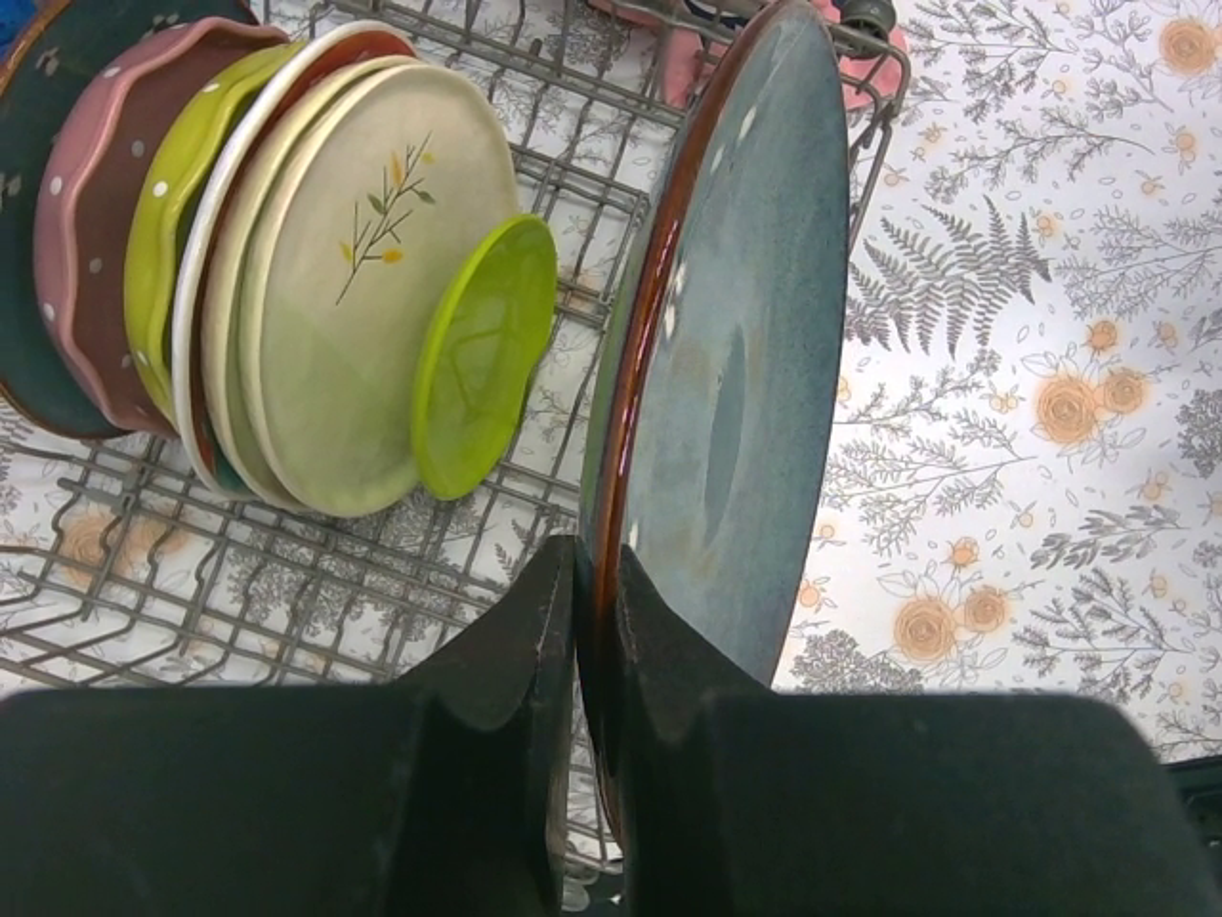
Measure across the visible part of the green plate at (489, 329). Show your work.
Real span ≈ 14.1 cm
Opposite edges: (431, 490), (531, 215)
Span in pixels = √((531 - 431)² + (490 - 215)²) = 293 px
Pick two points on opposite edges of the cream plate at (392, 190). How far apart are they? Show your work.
Real span ≈ 18.9 cm
Opposite edges: (286, 486), (441, 69)
Span in pixels = √((441 - 286)² + (486 - 69)²) = 445 px
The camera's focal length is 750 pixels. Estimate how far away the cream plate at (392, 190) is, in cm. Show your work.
Depth = focal length × real span / span in pixels = 750 × 18.9 / 445 = 31.9 cm
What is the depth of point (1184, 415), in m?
0.489
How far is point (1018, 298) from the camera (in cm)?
48.5
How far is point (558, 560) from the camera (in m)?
0.128
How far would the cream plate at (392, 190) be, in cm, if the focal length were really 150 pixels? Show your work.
Depth = focal length × real span / span in pixels = 150 × 18.9 / 445 = 6.4 cm
